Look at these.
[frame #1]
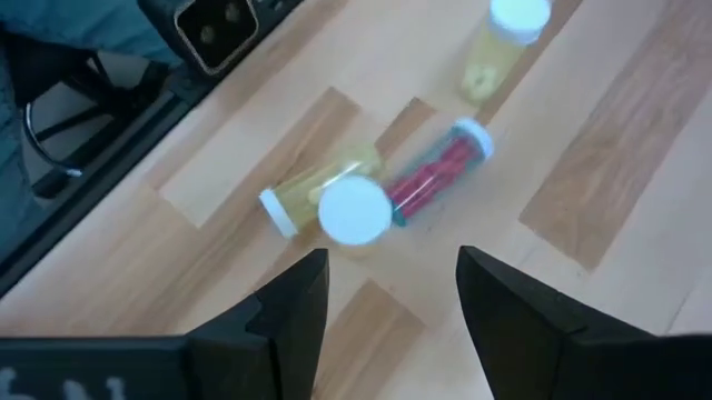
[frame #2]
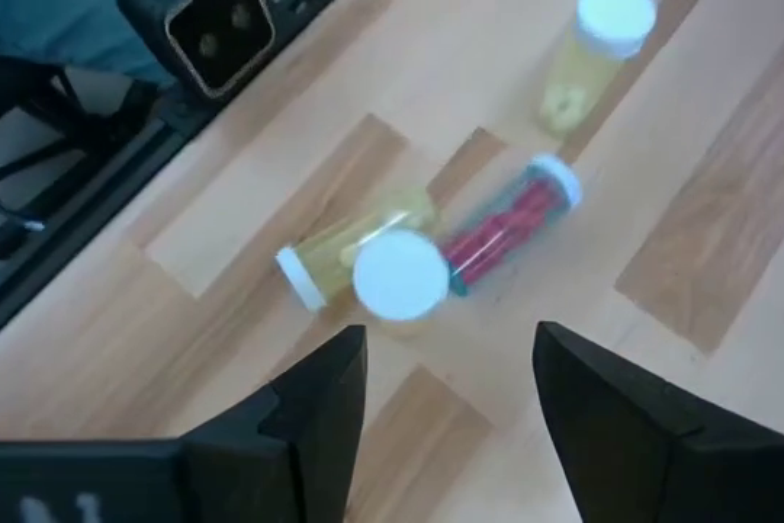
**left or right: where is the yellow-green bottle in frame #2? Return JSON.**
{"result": "right"}

